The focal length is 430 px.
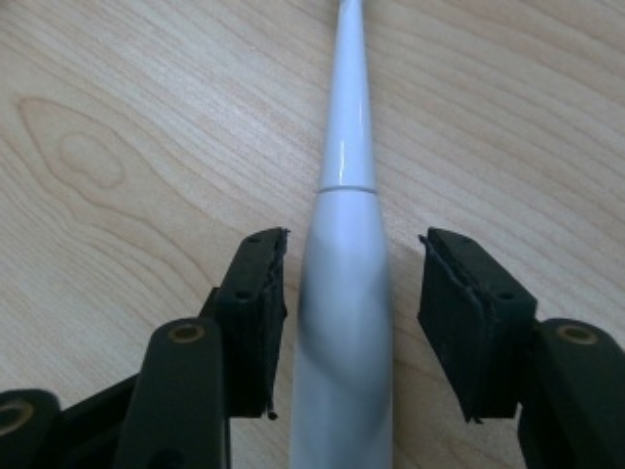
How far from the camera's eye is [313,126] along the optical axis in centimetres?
12.8

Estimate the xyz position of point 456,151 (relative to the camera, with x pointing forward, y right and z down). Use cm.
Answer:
(12.4, 4.2, -2.4)

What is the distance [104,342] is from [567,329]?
11.7cm

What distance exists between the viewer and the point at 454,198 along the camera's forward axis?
122 mm

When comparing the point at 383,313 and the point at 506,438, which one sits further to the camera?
the point at 506,438

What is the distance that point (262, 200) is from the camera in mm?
126

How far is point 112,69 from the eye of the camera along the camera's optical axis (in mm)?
136

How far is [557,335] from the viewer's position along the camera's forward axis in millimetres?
66

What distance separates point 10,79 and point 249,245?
110 mm

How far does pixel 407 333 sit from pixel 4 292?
119mm

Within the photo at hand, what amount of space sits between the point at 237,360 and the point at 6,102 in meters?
0.124

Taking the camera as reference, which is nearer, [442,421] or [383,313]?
[383,313]

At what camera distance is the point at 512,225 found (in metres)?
0.120

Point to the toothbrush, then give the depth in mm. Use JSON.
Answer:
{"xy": [344, 264], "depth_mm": 88}

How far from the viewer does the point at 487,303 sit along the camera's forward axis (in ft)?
0.231

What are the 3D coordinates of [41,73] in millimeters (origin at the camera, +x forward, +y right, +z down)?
(137, -88, -52)

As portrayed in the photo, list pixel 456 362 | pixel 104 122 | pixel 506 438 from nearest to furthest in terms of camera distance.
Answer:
pixel 456 362, pixel 506 438, pixel 104 122

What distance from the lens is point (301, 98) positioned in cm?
13.0
